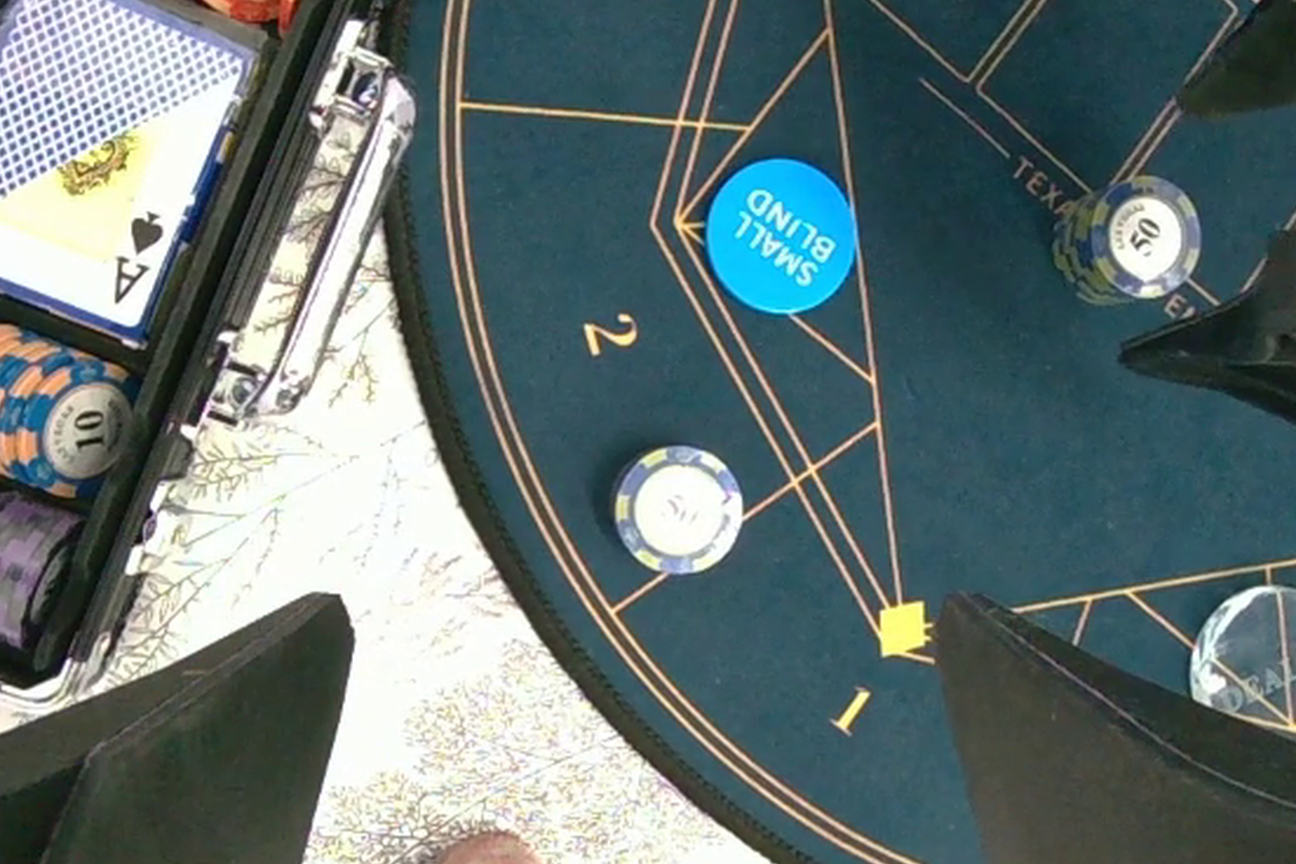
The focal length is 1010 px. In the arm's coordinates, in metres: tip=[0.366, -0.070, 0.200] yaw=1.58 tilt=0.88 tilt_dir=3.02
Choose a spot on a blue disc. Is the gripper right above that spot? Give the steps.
Blue disc: at (778, 219)
Spot straight below the gripper: (568, 533)
Offset right in the image: about 0.068 m
Offset up in the image: about 0.102 m
Image right, in the arm's axes = (cos(yaw), sin(yaw)) = (cos(1.58), sin(1.58)) = (-0.009, 1.000)
Image up, in the arm's axes = (-sin(yaw), cos(yaw)) = (-1.000, -0.009)
Move = offset right * image right + offset up * image up = 0.068 * (-0.009, 1.000) + 0.102 * (-1.000, -0.009) = (-0.103, 0.067) m
Target = tip + move = (0.366, -0.070) + (-0.103, 0.067) = (0.263, -0.003) m
Distance to move = sqrt((-0.103)^2 + 0.067^2) = 0.123 m
Lined up (within 0.02 m)? 0.123 >= 0.02, so no
